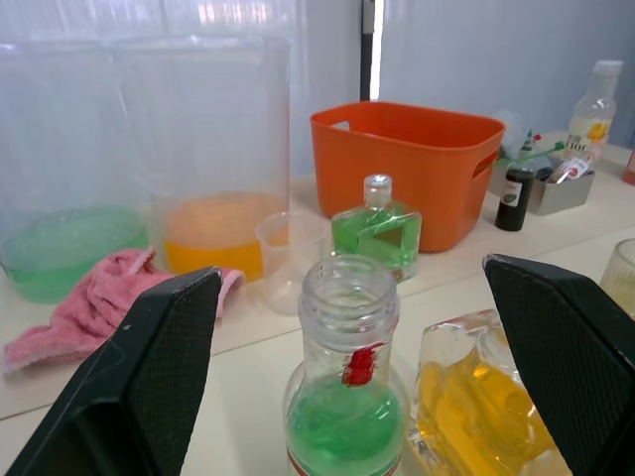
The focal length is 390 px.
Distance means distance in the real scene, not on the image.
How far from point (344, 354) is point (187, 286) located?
8.2 cm

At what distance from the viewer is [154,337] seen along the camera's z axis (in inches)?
2.51

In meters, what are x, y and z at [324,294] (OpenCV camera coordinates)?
(0.002, 0.021, 0.146)

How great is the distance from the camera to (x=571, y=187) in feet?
1.91

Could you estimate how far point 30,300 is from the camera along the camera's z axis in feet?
1.40

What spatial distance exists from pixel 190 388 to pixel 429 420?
192mm

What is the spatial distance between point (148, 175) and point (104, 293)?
0.408 feet

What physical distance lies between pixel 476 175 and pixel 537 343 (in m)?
0.46

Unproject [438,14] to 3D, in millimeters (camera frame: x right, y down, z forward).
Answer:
(267, -499, 869)

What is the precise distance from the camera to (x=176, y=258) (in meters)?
0.44

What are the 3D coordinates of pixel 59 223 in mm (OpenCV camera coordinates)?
(-251, -13, 376)

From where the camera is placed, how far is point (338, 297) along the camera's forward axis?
144mm

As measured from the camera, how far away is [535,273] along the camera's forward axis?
81 millimetres

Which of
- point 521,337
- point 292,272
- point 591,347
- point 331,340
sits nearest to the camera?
point 591,347

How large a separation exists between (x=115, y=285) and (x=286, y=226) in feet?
0.60

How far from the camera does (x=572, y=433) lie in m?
0.07

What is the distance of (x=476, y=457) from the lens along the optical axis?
0.20 metres

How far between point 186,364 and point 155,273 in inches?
15.77

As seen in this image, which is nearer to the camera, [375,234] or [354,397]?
[354,397]

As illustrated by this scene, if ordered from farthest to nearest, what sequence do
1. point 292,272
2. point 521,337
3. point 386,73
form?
point 386,73
point 292,272
point 521,337

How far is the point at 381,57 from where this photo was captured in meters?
0.86

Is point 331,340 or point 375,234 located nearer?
point 331,340

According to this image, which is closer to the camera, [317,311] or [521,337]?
[521,337]
